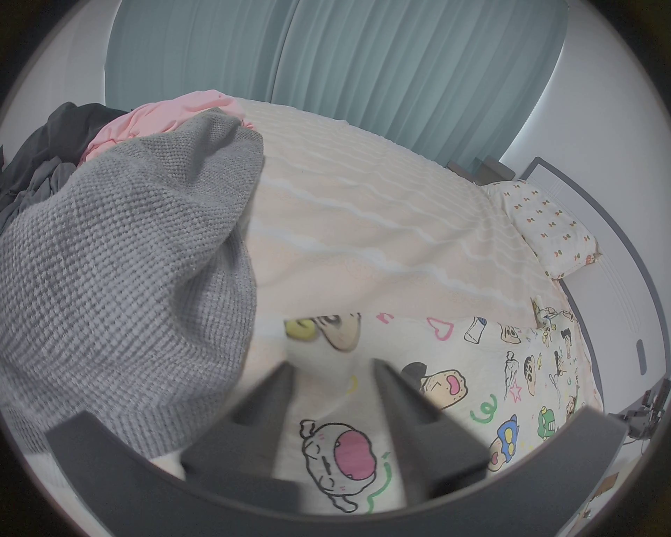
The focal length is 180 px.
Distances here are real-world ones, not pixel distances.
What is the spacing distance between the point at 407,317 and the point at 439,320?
31 millimetres

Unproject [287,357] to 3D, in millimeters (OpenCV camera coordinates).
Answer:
(-23, 44, 83)

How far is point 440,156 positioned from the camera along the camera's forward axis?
109.5 cm

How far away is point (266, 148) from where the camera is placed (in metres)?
0.257

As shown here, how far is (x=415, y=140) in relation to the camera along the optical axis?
100.5 centimetres

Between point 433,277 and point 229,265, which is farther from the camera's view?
point 433,277

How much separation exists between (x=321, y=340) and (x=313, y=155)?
1.022 ft

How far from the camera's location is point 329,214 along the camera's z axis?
182 millimetres

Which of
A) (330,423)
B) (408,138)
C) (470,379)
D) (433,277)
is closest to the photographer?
(330,423)

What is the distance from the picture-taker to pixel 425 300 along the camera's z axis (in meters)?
0.143

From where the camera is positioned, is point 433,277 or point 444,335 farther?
point 433,277

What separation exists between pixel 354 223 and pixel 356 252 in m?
0.044

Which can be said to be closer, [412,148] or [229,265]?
[229,265]

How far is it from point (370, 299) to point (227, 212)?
0.376 feet

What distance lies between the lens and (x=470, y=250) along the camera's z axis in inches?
9.40

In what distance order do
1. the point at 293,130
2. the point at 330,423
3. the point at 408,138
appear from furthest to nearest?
the point at 408,138, the point at 293,130, the point at 330,423

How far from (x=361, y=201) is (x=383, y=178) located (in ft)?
0.457

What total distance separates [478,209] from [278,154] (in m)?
0.593

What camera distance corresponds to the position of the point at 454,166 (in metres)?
1.111

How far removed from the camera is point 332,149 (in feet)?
1.131

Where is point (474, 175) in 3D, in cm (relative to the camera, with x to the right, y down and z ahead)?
(106.9, -70.7, 107.5)

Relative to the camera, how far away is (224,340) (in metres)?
0.067

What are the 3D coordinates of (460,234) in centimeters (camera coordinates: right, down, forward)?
(21.0, -5.6, 26.2)
